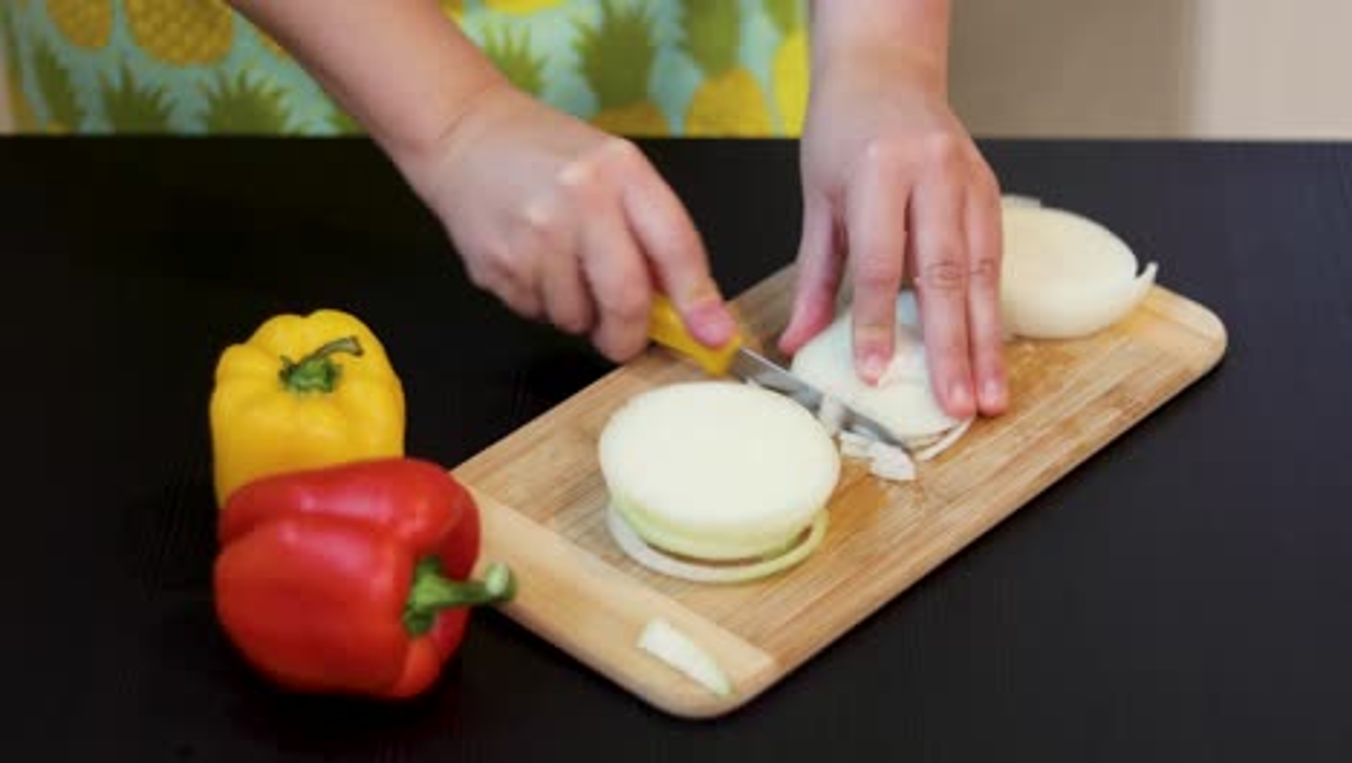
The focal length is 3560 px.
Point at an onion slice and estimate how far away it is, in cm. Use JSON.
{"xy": [712, 570], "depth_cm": 132.4}
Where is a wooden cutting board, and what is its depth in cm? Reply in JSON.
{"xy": [865, 513], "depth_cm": 136.0}
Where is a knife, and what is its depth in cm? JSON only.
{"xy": [749, 368], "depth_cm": 143.4}
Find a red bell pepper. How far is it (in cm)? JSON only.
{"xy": [351, 576], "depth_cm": 124.4}
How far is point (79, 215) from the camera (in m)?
1.56
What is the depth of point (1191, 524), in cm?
137.0
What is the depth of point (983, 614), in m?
1.33
